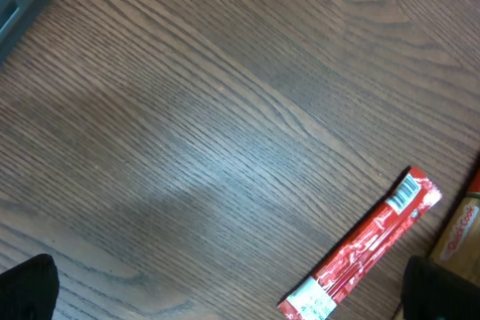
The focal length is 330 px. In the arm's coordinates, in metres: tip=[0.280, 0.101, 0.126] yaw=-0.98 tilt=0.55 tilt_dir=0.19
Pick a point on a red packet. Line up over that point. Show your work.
Red packet: pixel (308, 306)
Where the gripper would land: (179, 215)
Gap right in the picture ≈ 0.094 m
Gap up in the picture ≈ -0.067 m
Picture right, in the arm's axes = (cos(yaw), sin(yaw)) = (cos(-0.98), sin(-0.98)) = (0.557, -0.830)
Picture up, in the arm's axes = (-sin(yaw), cos(yaw)) = (0.830, 0.557)
Move = gap right · picture right + gap up · picture up = 0.094 · (0.557, -0.830) + (-0.067) · (0.830, 0.557) = (-0.003, -0.115) m
Target = tip + move = (0.280, 0.101) + (-0.003, -0.115) = (0.277, -0.014) m
Length of the move = √((-0.003)² + (-0.115)²) = 0.115 m
Already lined up (within 0.02 m)? 0.115 ≥ 0.02, so no
